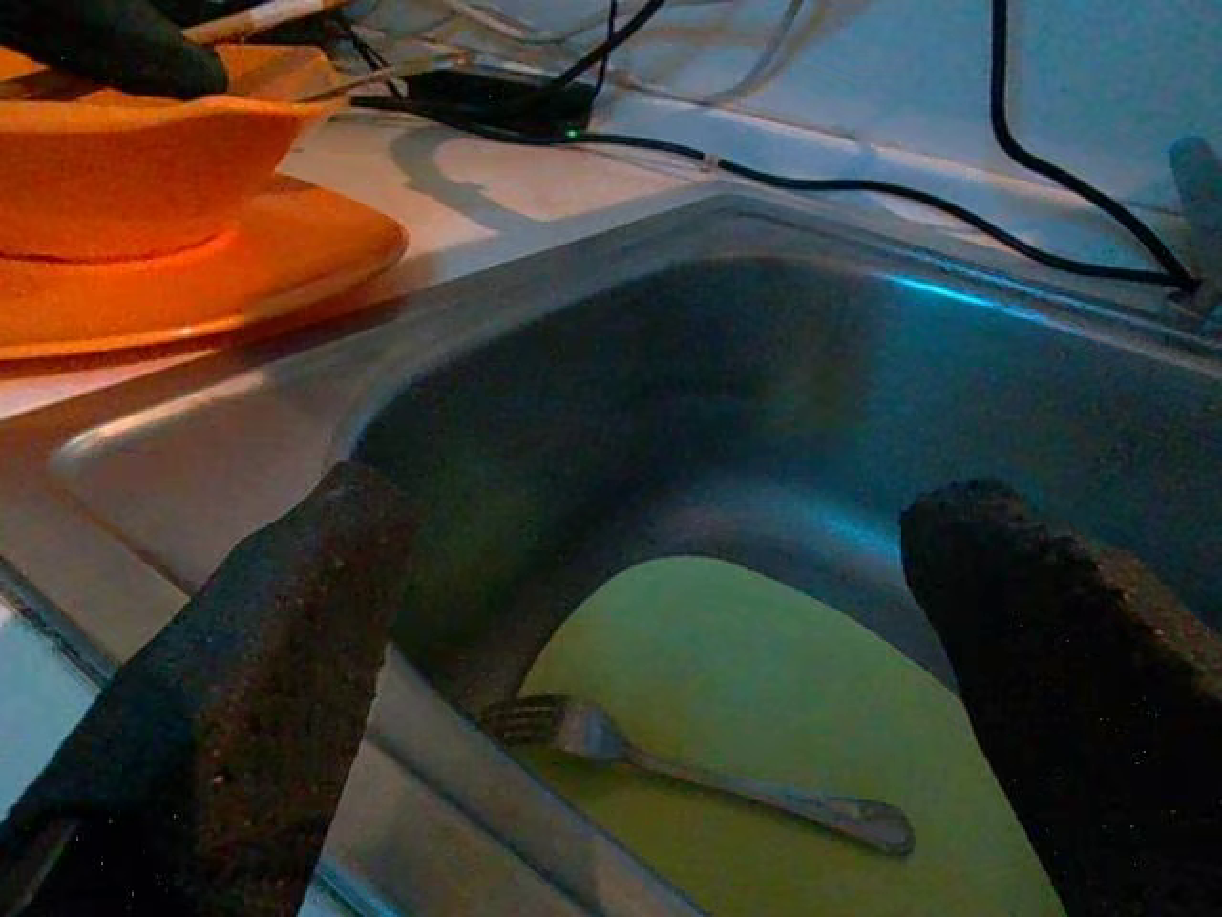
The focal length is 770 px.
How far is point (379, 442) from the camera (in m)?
0.231
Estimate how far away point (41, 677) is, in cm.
13.5
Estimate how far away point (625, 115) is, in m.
0.544
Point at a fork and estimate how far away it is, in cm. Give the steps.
Pixel: (688, 765)
Endpoints: (496, 707), (912, 827)
Apparent span = sqrt((912 - 496)^2 + (827 - 707)^2) = 433 px
Actual span: about 17.1 cm
Depth = focal length * actual span / apparent span = 770 * 17.1 / 433 = 30.4 cm
